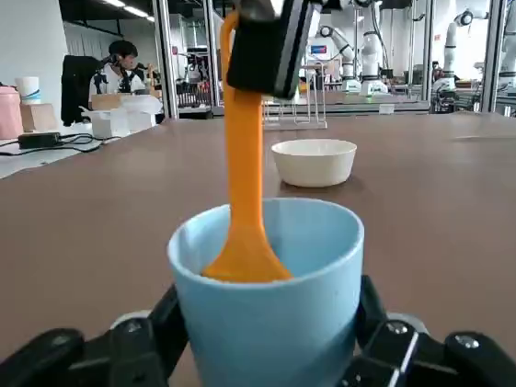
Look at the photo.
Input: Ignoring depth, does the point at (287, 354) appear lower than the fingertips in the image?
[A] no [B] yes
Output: B
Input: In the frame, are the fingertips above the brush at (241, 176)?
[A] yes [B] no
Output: B
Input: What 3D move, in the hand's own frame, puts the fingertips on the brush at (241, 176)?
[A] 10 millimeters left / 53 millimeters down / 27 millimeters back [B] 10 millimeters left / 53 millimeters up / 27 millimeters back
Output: B
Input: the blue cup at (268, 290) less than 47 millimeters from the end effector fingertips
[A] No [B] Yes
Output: A
